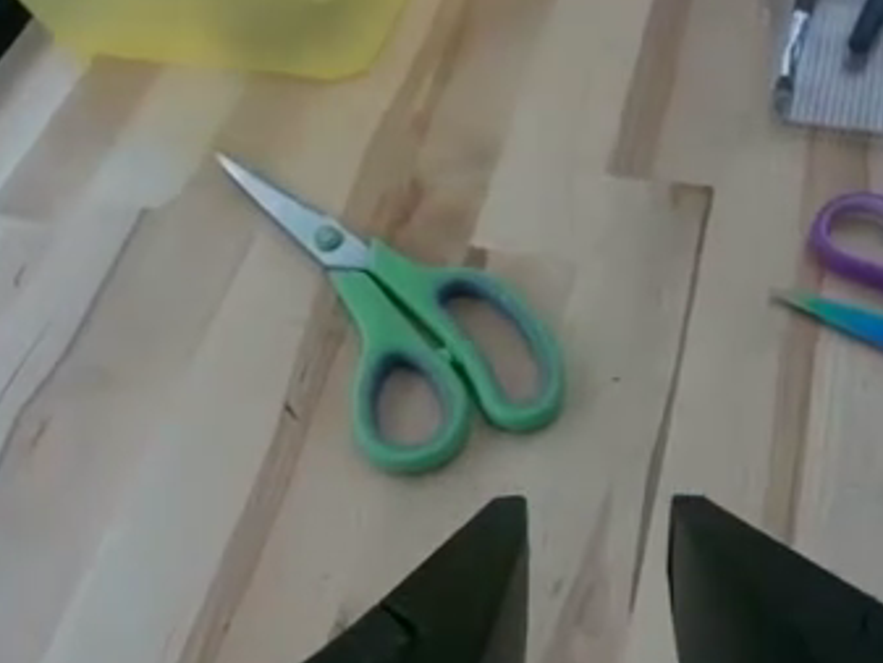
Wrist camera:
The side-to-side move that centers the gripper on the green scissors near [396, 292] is 0.06m to the left.
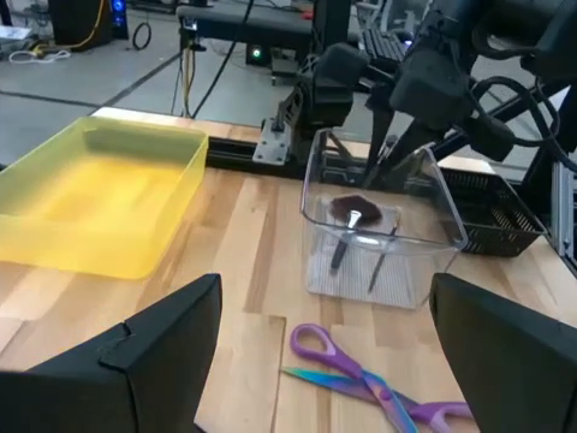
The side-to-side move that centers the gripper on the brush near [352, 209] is 0.07m to the right.
